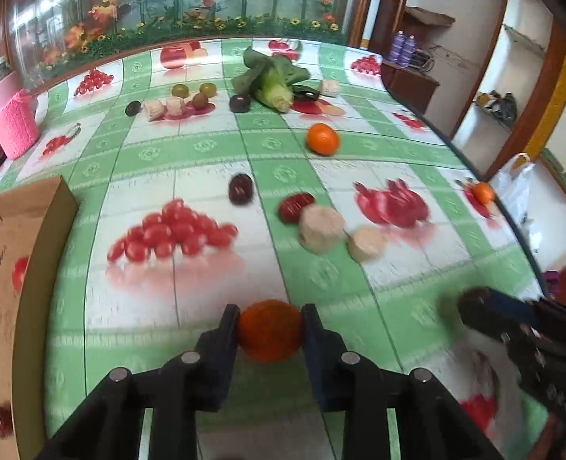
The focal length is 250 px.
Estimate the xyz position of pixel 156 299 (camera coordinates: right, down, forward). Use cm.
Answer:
(-7.6, 4.1, 12.9)

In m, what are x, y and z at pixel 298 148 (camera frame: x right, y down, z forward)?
(0.017, -0.084, 0.244)

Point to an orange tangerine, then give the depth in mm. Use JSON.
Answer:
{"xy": [270, 338], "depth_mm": 96}

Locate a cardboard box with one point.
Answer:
[14, 229]

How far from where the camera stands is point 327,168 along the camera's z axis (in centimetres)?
23.1

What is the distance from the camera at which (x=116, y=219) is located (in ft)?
0.524

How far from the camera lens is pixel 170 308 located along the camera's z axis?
0.127 meters

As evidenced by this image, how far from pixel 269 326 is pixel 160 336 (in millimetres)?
69

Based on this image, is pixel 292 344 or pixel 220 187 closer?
pixel 292 344

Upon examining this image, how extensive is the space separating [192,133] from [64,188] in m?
0.149

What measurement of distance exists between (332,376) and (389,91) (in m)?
0.575

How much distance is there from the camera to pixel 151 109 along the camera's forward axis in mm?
241

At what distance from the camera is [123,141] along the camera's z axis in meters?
0.225

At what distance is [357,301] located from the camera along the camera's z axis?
0.149m

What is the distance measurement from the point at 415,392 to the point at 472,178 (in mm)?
379

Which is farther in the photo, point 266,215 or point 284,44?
point 284,44

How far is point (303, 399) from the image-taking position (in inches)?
4.23

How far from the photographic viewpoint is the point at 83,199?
0.546ft

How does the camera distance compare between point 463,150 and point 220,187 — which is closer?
point 220,187
